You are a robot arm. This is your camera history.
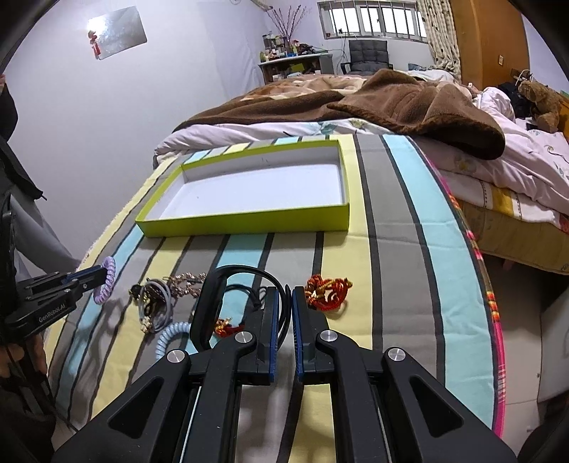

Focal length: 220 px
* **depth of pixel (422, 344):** 12.1 cm
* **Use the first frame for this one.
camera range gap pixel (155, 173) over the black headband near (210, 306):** 32.9 cm
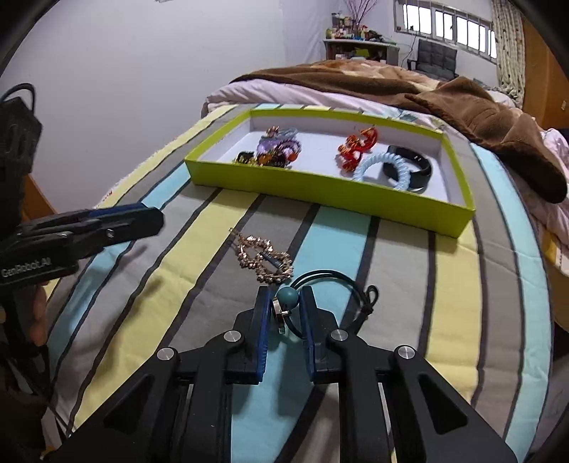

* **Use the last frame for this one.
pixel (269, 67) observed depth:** 138.0 cm
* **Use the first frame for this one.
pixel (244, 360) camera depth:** 6.8 cm
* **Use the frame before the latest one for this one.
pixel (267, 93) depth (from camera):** 90.3 cm
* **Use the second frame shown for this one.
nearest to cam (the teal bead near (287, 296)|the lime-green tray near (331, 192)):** The teal bead
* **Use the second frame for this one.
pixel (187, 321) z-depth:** 13.1 cm
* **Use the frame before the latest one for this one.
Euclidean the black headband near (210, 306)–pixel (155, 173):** 46.6 cm
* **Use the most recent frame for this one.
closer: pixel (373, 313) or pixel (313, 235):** Pixel (373, 313)
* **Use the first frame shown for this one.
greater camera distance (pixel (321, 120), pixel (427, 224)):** Pixel (321, 120)
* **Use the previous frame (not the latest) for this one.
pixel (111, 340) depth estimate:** 17.0 cm
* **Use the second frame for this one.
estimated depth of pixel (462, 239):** 14.1 cm
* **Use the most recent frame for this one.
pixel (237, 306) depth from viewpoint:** 13.5 cm
